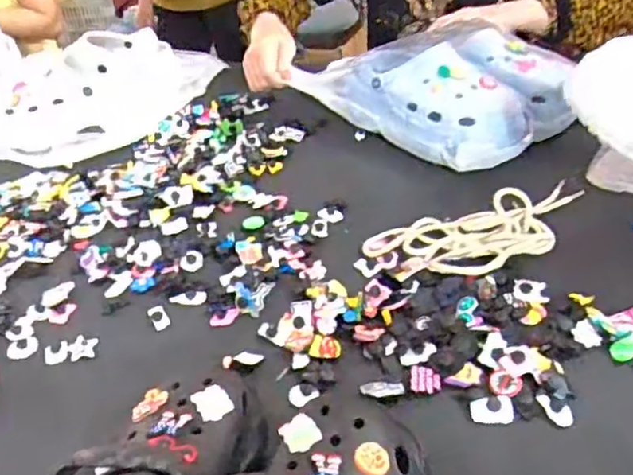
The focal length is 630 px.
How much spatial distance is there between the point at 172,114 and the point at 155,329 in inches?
17.00

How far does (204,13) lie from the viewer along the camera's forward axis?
1.792 m

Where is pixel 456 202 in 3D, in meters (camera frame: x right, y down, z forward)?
(0.159, -0.040, 0.722)

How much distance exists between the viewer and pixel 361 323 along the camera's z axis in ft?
1.890

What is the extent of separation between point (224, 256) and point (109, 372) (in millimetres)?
168

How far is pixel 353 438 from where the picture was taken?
1.327ft

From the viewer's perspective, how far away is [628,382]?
0.504 metres

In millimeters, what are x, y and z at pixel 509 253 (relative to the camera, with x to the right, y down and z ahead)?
(191, 16, 625)

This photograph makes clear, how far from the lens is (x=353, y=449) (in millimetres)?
398

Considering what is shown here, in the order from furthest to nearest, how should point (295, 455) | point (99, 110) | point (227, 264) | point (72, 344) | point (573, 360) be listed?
point (99, 110) > point (227, 264) > point (72, 344) > point (573, 360) > point (295, 455)

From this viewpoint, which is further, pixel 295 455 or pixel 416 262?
pixel 416 262

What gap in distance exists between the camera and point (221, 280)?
0.644 m

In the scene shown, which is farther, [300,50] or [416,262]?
[300,50]

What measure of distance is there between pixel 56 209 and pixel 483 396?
55.4 cm

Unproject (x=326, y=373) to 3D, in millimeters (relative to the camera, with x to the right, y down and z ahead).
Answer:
(8, 115, 537)

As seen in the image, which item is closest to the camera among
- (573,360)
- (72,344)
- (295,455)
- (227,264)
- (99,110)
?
(295,455)

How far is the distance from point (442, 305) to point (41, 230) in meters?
0.478

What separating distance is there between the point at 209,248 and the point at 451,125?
31.2 cm

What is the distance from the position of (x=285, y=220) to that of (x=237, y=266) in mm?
94

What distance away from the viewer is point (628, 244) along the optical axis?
65.4 cm

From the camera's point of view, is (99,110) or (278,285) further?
(99,110)

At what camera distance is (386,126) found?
815mm

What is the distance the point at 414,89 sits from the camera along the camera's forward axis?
30.44 inches
